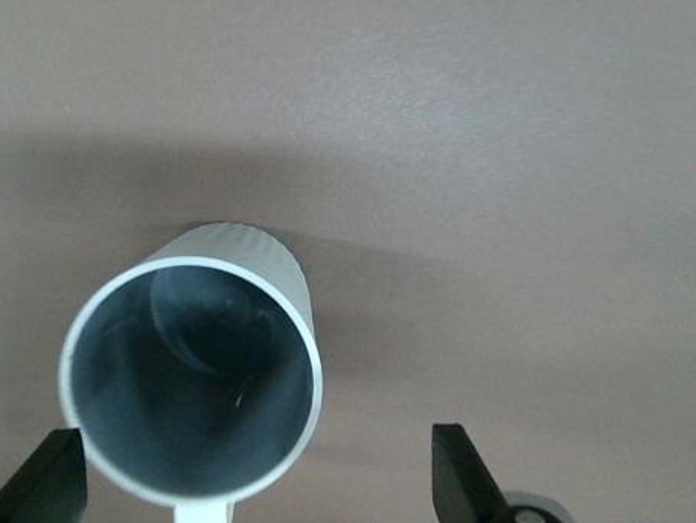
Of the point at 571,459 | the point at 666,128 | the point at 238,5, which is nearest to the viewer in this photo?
the point at 238,5

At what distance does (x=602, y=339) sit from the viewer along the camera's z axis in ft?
0.938

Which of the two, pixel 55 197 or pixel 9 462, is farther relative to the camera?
pixel 9 462

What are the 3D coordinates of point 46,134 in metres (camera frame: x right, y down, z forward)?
(-0.135, -0.056, 0.249)

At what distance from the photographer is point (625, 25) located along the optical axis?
256mm

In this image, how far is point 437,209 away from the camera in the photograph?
0.268 m

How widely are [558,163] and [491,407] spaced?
11.7 cm

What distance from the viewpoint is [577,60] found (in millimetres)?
258

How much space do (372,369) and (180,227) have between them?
0.111m

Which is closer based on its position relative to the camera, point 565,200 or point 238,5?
point 238,5

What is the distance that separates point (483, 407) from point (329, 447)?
0.248 feet

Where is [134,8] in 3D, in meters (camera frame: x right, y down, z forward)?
(-0.092, -0.109, 0.240)

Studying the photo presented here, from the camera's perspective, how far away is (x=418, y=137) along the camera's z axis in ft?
0.856

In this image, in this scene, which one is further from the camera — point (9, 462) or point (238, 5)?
point (9, 462)

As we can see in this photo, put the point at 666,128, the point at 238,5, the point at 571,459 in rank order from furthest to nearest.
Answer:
the point at 571,459, the point at 666,128, the point at 238,5

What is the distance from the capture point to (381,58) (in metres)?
0.252

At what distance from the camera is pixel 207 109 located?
0.252 metres

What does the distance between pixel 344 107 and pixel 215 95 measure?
5.7cm

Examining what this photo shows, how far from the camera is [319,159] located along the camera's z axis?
0.260 meters

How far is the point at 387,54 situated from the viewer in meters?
0.252

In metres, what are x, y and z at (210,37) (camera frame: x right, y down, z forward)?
(-0.059, -0.097, 0.245)

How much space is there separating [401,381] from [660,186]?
0.146 meters

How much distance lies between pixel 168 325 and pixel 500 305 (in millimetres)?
152
